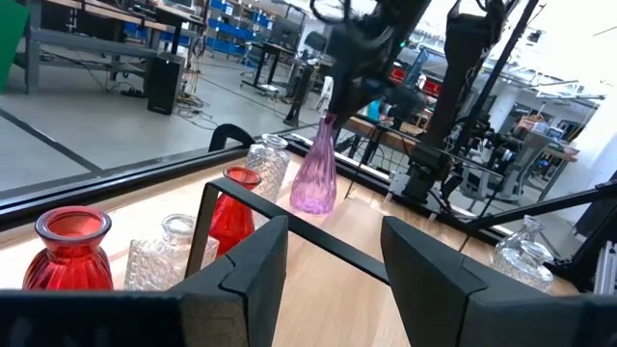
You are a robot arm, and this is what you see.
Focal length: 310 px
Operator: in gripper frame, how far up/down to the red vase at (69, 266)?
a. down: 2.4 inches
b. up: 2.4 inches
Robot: a
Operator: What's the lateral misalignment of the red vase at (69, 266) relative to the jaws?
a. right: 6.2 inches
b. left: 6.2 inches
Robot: b
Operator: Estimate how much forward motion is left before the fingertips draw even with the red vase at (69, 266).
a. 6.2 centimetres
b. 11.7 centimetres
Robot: a
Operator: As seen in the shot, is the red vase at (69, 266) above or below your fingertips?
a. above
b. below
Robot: b
